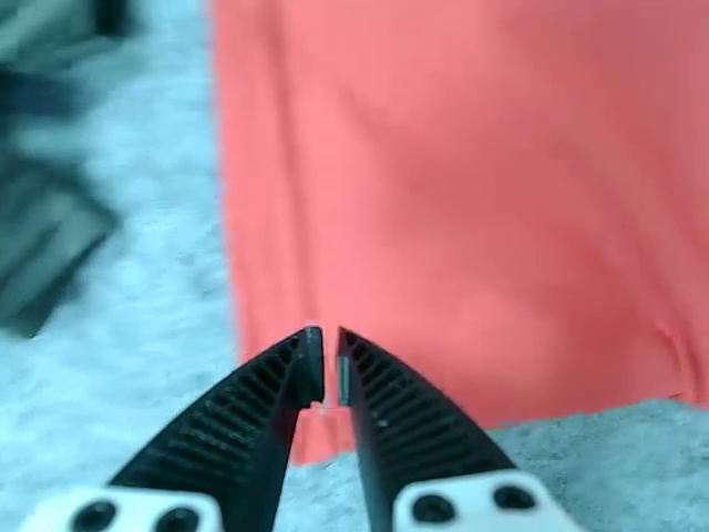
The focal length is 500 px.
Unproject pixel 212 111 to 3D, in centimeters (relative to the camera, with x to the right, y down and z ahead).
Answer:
(-4.3, -5.0, 16.9)

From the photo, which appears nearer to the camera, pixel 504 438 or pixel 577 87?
pixel 577 87

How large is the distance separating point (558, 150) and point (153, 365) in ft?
0.54

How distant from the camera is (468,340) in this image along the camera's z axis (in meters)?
0.19

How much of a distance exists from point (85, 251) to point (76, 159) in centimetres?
3.2

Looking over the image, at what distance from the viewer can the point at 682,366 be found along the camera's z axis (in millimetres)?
190

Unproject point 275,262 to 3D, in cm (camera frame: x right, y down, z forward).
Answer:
(-2.4, 0.1, 17.9)

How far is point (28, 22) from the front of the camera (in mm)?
154

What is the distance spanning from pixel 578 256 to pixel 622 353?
1.66 inches

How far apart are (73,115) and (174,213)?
0.04 m

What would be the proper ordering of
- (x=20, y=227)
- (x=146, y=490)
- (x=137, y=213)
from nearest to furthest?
1. (x=146, y=490)
2. (x=20, y=227)
3. (x=137, y=213)

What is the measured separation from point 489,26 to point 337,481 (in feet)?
0.58

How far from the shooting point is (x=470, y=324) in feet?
0.61

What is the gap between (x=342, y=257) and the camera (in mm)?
179

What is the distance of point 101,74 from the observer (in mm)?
166

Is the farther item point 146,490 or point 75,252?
point 75,252

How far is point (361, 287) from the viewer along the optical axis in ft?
0.60

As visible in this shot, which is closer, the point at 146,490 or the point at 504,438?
the point at 146,490

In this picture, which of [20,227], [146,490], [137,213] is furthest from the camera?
[137,213]

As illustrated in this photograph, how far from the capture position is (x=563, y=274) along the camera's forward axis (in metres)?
0.18

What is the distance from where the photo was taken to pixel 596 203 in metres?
0.18

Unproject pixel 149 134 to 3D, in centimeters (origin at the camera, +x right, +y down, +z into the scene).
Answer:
(-6.5, -4.2, 17.0)
